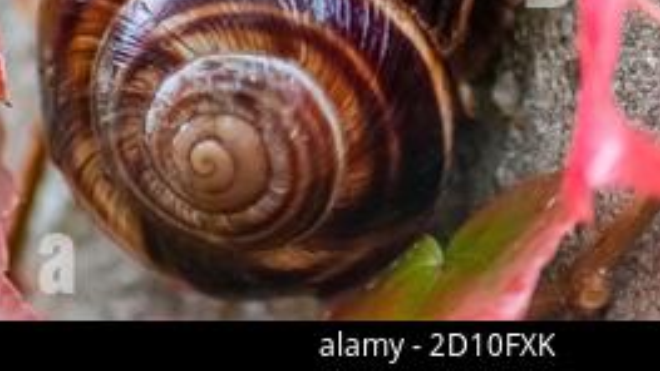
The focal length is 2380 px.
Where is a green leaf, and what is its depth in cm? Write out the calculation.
Pixel: (473, 264)
Edge pixels: (340, 319), (565, 216)
Size in the image = √((565 - 340)² + (319 - 216)²) = 247 px
True size ≈ 1.8 cm
Distance = focal length × true size / size in the image = 2380 × 1.8 / 247 = 17.3 cm
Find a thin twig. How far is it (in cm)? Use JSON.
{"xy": [643, 211], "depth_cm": 17.6}
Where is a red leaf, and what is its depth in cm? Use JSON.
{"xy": [598, 36], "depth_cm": 14.9}
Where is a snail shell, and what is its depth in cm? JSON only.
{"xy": [259, 41], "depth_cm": 18.1}
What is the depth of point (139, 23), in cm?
18.4
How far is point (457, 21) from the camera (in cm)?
19.2
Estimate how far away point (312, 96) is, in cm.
18.0
